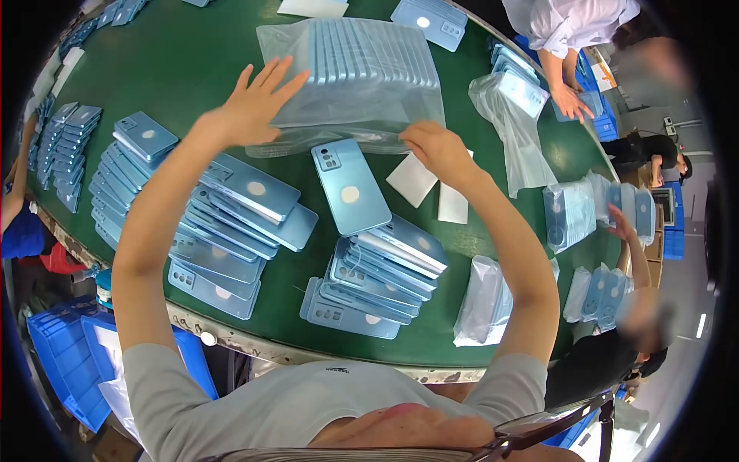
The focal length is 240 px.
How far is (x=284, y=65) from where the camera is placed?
275 millimetres

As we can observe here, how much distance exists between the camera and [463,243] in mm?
449

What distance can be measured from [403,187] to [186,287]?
41.0 centimetres

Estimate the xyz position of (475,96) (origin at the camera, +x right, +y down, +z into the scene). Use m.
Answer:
(0.266, -0.328, 0.442)

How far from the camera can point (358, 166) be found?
1.159ft

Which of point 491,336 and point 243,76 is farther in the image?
point 491,336

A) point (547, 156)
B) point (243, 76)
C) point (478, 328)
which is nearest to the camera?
point (243, 76)

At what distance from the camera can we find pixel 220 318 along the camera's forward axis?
34.3 centimetres

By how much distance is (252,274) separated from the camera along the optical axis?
0.32 metres

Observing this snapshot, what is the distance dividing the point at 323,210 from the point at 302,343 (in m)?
0.24

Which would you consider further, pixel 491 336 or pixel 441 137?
pixel 491 336

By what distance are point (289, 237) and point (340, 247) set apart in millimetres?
81

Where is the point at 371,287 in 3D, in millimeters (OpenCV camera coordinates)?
(13, 81, 359)

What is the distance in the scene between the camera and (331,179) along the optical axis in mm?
343

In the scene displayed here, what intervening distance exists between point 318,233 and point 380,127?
0.710 feet

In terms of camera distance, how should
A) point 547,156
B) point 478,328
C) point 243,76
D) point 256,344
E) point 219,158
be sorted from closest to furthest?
point 243,76
point 219,158
point 256,344
point 478,328
point 547,156

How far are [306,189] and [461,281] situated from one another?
35.1cm

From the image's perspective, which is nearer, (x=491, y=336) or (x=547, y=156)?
(x=491, y=336)

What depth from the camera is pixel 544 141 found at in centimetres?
51.3

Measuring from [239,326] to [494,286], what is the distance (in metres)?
0.47

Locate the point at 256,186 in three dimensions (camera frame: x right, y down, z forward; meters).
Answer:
(-0.155, -0.071, 0.316)

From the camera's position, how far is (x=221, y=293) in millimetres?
322

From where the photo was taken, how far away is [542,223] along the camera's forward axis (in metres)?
0.53
